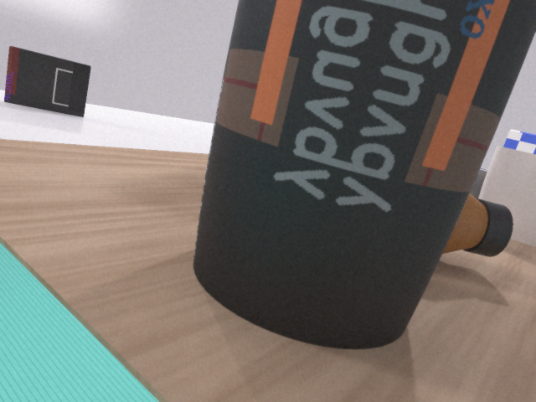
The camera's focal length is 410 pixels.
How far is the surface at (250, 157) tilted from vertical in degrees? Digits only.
3
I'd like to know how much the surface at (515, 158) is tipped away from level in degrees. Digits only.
90
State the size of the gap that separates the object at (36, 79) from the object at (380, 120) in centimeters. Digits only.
29.7
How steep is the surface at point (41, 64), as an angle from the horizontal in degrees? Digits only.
90
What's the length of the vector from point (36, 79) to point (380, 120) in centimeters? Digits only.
38.6
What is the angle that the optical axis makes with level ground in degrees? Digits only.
14
